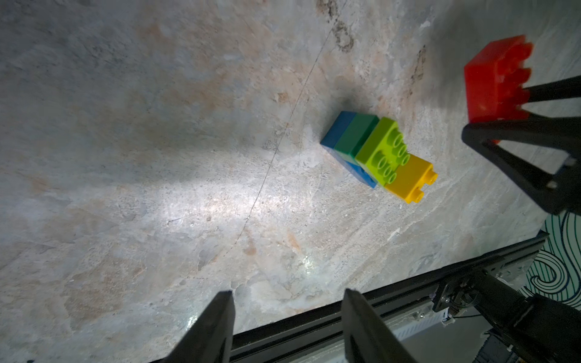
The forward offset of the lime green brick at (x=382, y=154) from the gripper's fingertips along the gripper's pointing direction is 8.1 centimeters.
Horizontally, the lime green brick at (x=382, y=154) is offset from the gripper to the right.
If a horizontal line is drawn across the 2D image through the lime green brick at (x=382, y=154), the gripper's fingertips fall below it.
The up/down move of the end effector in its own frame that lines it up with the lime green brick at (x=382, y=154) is 3.9 centimeters up.
